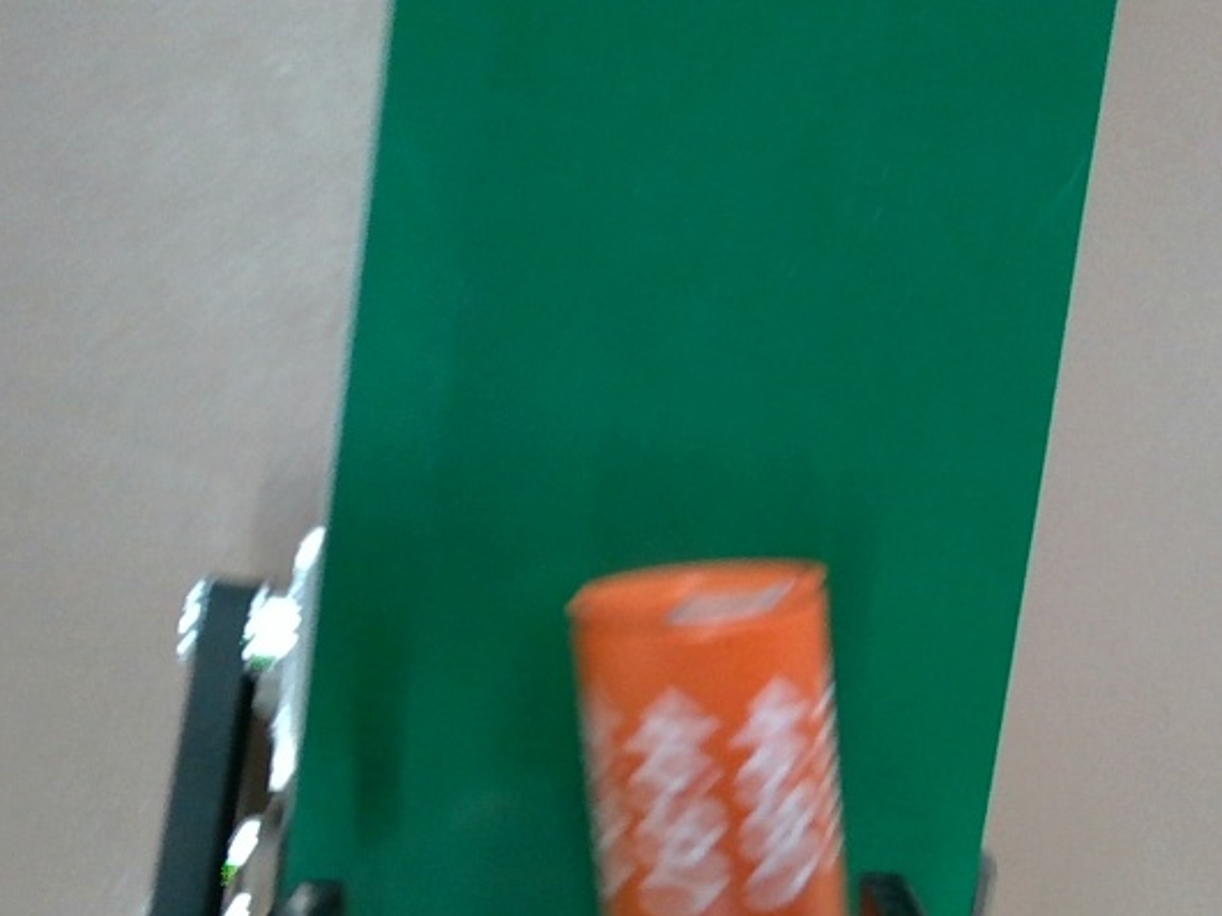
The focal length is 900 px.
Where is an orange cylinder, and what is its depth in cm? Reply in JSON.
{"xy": [698, 657], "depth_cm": 14.0}
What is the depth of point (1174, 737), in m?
0.30
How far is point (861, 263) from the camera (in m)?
0.18
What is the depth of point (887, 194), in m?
0.18
